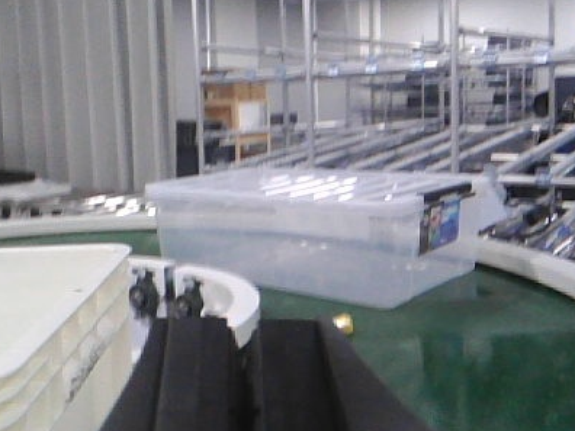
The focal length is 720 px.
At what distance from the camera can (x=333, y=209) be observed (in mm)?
1194

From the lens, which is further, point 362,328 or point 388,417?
point 362,328

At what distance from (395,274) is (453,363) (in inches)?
10.79

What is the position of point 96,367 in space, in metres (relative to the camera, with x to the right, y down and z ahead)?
(-0.128, 0.102, 0.479)

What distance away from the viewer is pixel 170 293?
49.06 inches

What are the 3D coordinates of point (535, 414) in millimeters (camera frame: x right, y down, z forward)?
(245, 197, 750)

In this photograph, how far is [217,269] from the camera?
140.0cm

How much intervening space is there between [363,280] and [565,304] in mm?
300

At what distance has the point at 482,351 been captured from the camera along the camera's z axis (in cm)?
93.1

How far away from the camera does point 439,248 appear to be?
4.101 feet

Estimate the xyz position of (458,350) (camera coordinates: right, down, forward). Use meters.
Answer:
(0.214, 0.170, 0.938)

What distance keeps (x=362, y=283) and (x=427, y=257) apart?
122 mm

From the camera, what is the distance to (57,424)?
0.393 m

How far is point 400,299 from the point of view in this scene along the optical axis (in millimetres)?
1152

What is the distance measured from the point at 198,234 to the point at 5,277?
0.854 m

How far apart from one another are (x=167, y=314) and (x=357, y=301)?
0.309 meters

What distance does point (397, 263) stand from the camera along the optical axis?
114.5cm

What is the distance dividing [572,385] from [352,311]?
39.2 centimetres

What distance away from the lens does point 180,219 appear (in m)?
1.442

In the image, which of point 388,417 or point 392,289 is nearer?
point 388,417
